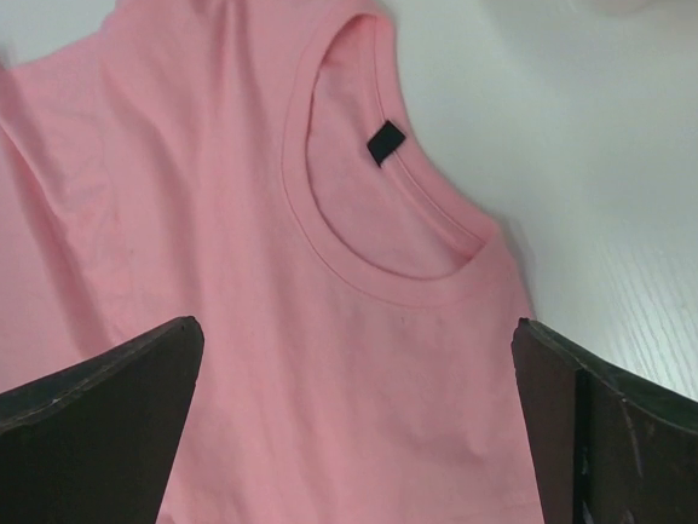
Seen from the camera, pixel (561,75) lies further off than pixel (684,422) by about 18.7 cm.
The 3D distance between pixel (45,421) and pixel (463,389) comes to 21.8 cm.
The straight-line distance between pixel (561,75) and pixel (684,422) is 22.9 cm.
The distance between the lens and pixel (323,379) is 29.8 cm.
